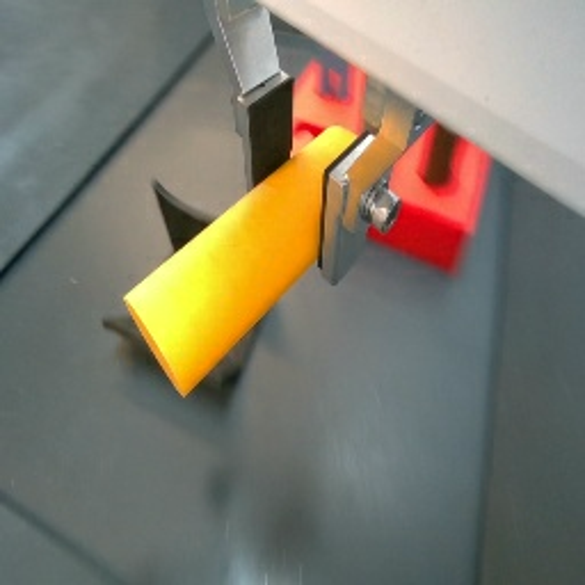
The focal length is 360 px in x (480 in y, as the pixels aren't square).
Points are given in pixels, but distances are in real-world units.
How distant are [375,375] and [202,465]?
6.17 inches

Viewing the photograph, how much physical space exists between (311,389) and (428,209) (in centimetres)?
16.9

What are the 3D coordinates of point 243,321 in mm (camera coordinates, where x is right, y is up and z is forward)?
(-15, -8, 129)

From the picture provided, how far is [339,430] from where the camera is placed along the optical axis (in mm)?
293

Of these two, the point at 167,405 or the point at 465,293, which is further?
the point at 465,293

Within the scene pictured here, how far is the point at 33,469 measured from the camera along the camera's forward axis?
11.42 inches

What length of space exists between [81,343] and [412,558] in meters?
0.32

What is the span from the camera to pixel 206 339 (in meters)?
0.12

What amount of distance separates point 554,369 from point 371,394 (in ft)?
0.44

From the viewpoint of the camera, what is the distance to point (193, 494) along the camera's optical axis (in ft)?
0.90

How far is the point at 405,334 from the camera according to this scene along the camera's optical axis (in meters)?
0.33

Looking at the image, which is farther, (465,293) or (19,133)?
(19,133)

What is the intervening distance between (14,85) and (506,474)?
1.943 feet

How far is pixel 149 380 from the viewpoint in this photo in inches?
12.73

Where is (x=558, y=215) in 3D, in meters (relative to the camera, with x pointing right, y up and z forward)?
(0.257, 0.054, 0.333)

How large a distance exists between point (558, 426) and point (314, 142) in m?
0.23

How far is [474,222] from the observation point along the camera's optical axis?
39.2 cm

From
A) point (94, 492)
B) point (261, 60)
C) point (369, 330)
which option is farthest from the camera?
point (369, 330)

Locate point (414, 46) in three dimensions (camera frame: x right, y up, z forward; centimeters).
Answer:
(2.3, 3.3, 6.3)

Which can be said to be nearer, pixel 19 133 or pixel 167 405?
pixel 167 405

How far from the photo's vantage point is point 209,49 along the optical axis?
625 millimetres

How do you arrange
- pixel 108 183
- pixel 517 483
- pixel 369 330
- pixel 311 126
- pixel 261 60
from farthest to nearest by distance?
pixel 108 183, pixel 311 126, pixel 369 330, pixel 517 483, pixel 261 60

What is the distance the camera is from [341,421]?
0.971 feet
